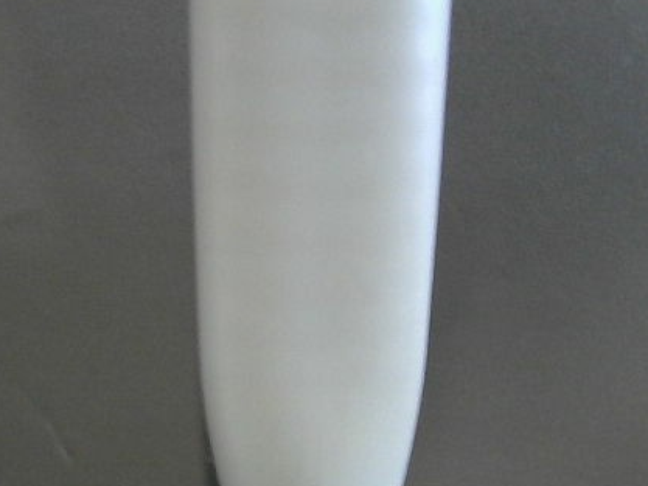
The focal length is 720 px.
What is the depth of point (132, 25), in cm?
19.5
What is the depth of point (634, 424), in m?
0.21
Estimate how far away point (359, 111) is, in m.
0.13
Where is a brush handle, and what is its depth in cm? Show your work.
Location: (322, 44)
Edges: (199, 322), (428, 322)
Span in pixels = 428 − 199 = 229 px
Real span ≈ 4.4 cm
Distance = focal length × real span / span in pixels = 720 × 4.4 / 229 = 13.8 cm
